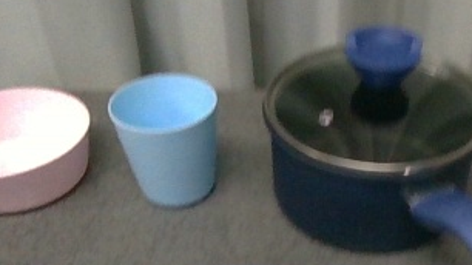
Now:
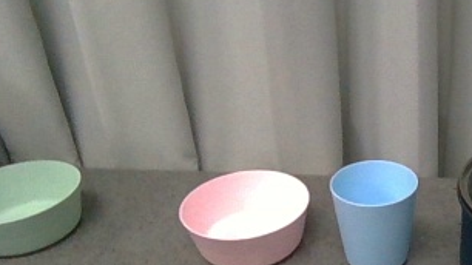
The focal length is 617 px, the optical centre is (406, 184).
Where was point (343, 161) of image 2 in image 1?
[139, 69]
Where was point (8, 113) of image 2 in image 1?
out of view
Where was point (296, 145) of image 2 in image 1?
[78, 55]
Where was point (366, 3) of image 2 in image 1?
out of view
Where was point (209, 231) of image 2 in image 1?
out of view
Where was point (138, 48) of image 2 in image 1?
out of view
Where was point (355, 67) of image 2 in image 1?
out of view
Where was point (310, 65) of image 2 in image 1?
out of view
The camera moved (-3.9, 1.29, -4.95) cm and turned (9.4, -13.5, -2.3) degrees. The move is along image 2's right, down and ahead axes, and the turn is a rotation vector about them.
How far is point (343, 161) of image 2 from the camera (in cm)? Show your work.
Match in image 1: (139, 69)
Lens distortion: small
Without the rotation = (139, 69) rotated by (-9.4, 13.5, 2.3) degrees = (304, 169)
Shift in x = 304 − 343 = -39 px
Pixels from centre = 304 − 406 = -102 px
Depth = (focal length × move right − pixels from centre × move ahead) / shift = (617 × (-3.9) − (-102) × (-4.95)) / (-39) = (-2406.3 − 504.9) / (-39) = -2911.2 / (-39) = 74.6 cm
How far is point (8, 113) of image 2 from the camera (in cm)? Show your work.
Match in image 1: out of view, so can't triangulate
Depth ≈ 67.7 cm
